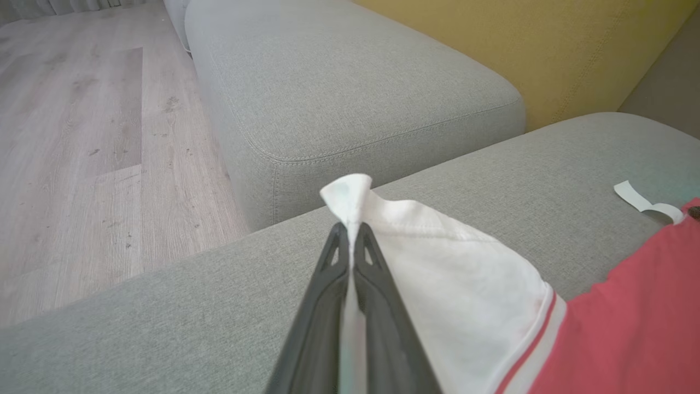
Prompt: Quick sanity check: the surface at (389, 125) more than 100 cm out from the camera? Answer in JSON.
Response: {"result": false}

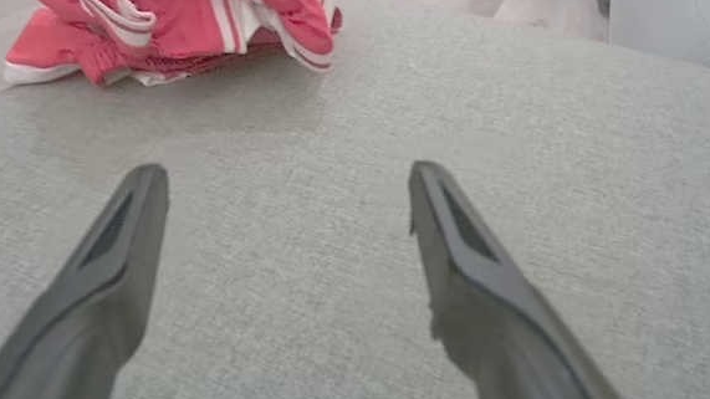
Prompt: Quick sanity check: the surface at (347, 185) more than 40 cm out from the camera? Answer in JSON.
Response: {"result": false}

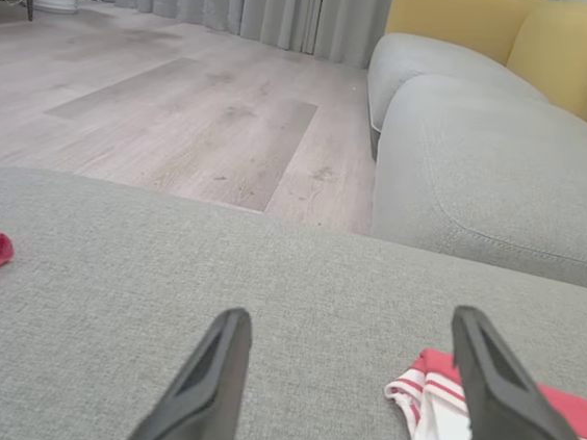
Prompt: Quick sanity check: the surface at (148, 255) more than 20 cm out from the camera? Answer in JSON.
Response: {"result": true}

